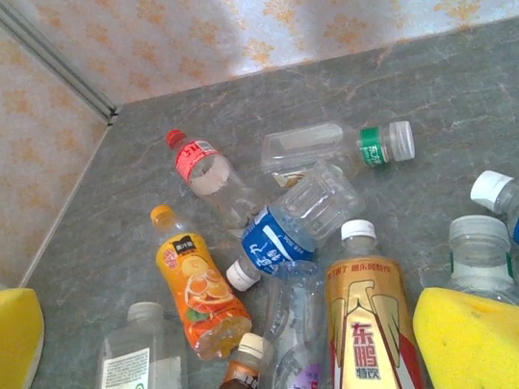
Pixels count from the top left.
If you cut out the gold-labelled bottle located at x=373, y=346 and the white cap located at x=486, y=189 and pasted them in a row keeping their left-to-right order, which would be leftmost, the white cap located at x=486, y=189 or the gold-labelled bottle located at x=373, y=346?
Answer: the gold-labelled bottle
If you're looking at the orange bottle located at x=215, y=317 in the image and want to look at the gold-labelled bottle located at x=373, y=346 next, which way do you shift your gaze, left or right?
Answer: right
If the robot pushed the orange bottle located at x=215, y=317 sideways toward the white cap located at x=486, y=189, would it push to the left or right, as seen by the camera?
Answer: right
